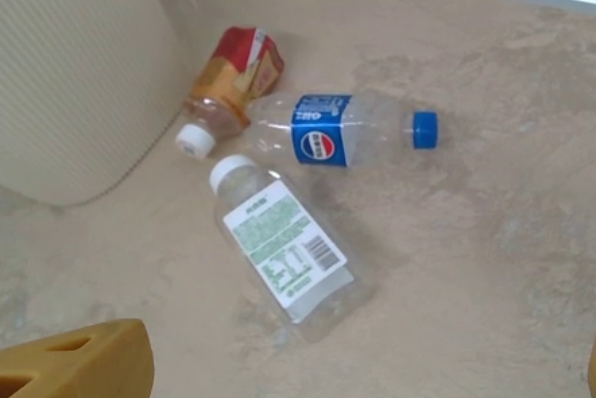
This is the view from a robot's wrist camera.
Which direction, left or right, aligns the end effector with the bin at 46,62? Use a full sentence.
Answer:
With respect to the fingers, the bin at 46,62 is located on the left.
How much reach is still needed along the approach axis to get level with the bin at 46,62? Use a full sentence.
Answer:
The gripper's remaining advance to be level with the bin at 46,62 is 30.5 centimeters.
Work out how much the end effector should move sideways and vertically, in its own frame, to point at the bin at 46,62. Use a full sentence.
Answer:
It's 24.0 centimeters to the left and 4.3 centimeters down in the gripper's frame.
